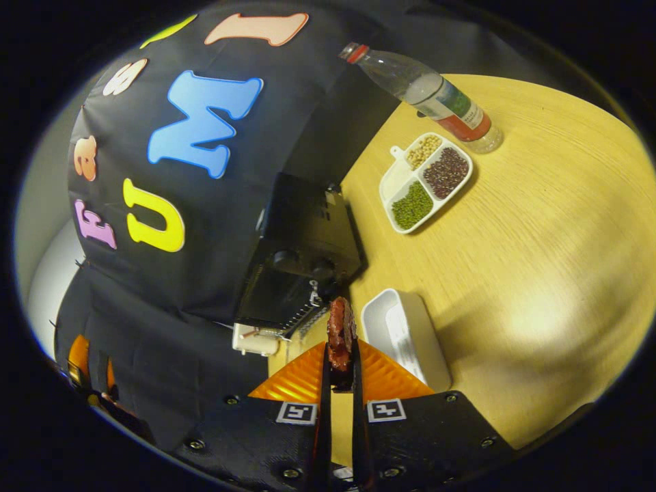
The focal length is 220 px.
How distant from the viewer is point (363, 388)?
0.252 feet

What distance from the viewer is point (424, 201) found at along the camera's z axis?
269 millimetres

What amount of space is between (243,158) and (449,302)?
591 millimetres

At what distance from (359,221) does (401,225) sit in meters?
0.15

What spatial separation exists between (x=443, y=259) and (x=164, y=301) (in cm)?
117.6

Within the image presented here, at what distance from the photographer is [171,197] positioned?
0.57 meters

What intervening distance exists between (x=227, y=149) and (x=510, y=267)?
2.141ft

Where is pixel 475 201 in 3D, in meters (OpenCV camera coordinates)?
(0.169, -0.060, 0.206)

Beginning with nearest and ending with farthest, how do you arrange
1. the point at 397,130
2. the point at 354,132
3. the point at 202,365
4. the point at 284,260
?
the point at 284,260 → the point at 397,130 → the point at 354,132 → the point at 202,365

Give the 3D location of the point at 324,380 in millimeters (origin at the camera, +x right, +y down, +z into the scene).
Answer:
(-2, 72, 85)

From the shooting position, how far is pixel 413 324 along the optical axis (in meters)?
0.20

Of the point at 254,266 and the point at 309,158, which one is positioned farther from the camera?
the point at 309,158

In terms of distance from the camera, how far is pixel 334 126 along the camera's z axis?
18.56 inches

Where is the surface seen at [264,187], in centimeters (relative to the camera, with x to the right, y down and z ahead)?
(-18.1, -18.9, 58.9)

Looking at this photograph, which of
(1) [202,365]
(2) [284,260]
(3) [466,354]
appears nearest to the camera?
(3) [466,354]

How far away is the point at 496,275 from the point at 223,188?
2.194ft

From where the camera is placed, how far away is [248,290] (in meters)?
0.41

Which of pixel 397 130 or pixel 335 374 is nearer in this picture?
pixel 335 374

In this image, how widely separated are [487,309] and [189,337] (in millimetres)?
1226

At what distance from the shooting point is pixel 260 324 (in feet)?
1.61

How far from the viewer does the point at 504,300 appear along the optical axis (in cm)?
14.7

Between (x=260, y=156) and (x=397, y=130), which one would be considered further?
(x=260, y=156)

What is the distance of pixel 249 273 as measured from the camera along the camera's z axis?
35.8 cm
